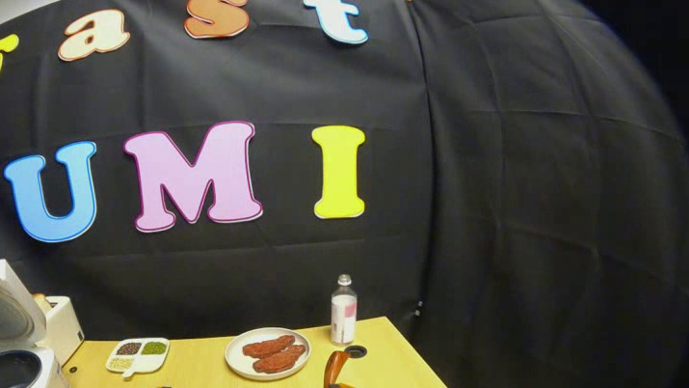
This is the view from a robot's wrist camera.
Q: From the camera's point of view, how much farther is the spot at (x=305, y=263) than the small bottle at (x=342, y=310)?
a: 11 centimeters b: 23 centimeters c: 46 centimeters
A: b
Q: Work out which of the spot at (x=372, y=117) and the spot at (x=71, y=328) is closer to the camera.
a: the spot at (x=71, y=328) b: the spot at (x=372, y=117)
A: a
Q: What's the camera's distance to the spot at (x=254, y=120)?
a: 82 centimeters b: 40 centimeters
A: a
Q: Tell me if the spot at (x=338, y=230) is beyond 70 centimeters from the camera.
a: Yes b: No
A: a
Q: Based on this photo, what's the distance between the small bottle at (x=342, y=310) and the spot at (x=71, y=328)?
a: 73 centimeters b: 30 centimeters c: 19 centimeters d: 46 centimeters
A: a
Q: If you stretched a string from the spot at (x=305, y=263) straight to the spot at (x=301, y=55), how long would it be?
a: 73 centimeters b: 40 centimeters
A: a
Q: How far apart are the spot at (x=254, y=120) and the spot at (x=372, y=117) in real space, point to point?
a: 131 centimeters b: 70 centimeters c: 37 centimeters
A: c
